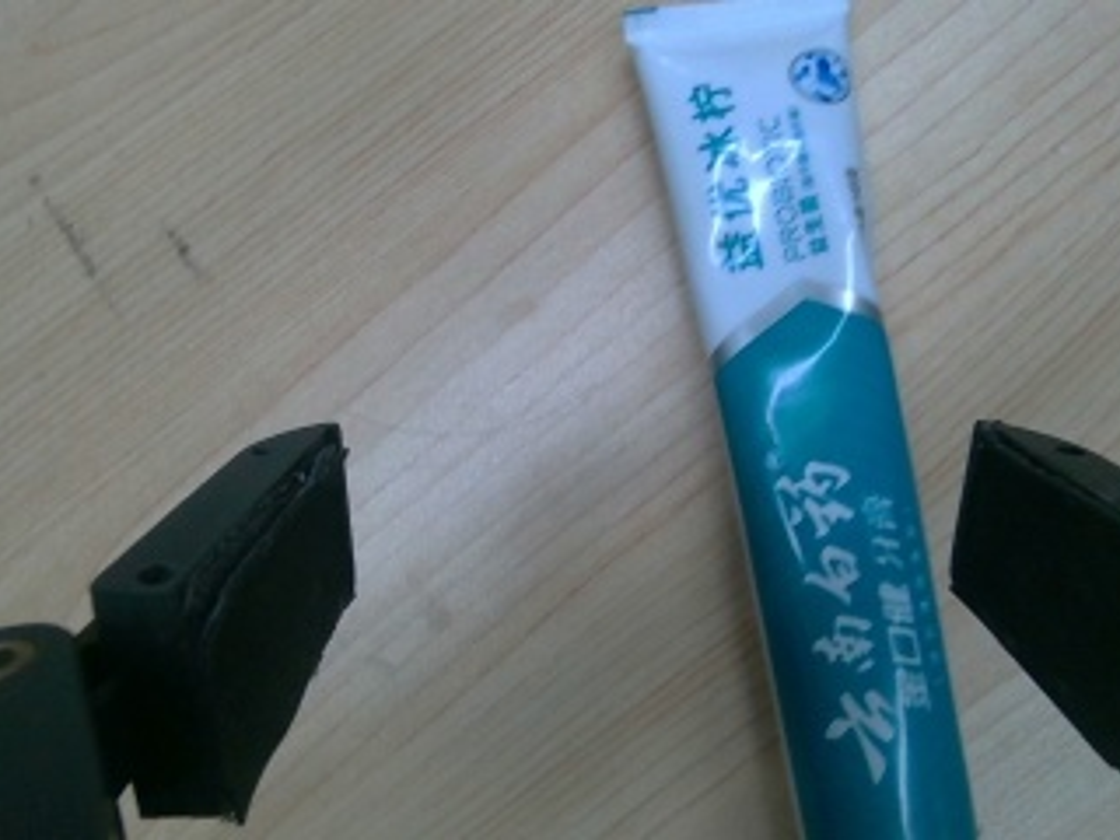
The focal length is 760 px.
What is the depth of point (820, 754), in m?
0.131
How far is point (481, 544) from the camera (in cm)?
16.3
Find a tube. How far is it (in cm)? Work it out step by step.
Position in the image: (817, 456)
Edges: (725, 436), (902, 408)
Size in the image = sqrt((902 - 725)^2 + (436 - 408)^2) = 179 px
Real size: about 3.2 cm
Depth = focal length * real size / size in the image = 760 * 3.2 / 179 = 13.6 cm
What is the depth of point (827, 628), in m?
0.131
